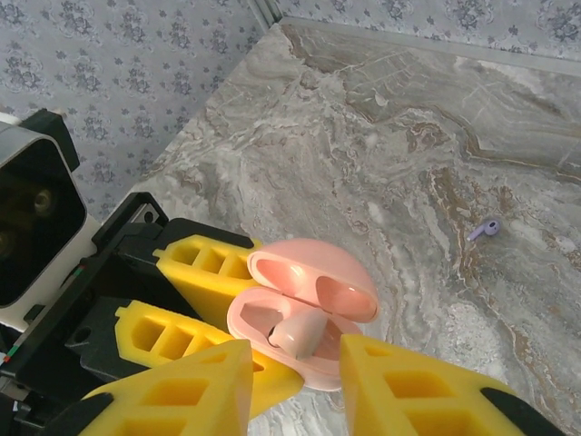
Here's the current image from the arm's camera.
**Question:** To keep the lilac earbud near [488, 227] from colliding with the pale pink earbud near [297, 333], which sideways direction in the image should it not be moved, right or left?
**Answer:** Left

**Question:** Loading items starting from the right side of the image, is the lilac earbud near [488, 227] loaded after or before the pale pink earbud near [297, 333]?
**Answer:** Before

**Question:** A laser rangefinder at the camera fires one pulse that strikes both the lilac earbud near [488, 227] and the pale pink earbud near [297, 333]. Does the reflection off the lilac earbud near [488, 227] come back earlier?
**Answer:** No

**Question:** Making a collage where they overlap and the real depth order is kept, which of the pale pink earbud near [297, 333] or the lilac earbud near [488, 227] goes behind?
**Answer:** The lilac earbud

